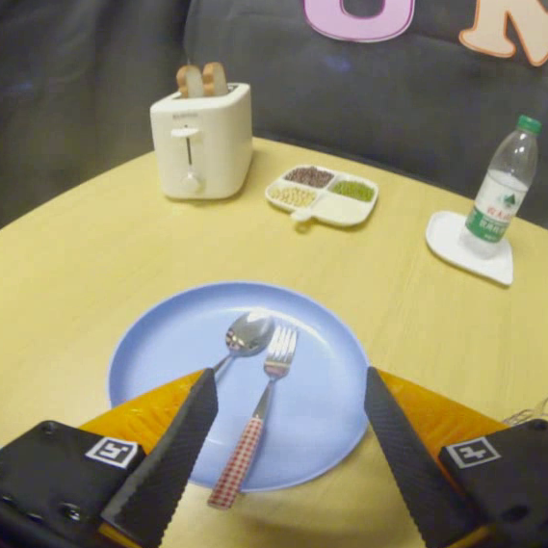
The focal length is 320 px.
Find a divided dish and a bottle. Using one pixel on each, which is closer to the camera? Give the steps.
Divided dish: pixel (322, 195), depth ≈ 46.6 cm
Bottle: pixel (500, 191), depth ≈ 33.5 cm
Compare the depths: 33.5 < 46.6
Closer: bottle
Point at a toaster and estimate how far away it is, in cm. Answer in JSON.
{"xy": [202, 142], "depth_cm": 37.9}
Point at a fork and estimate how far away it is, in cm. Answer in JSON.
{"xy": [260, 412], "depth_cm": 20.8}
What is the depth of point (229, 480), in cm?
15.0
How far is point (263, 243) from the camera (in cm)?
39.3
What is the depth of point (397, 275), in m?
0.36
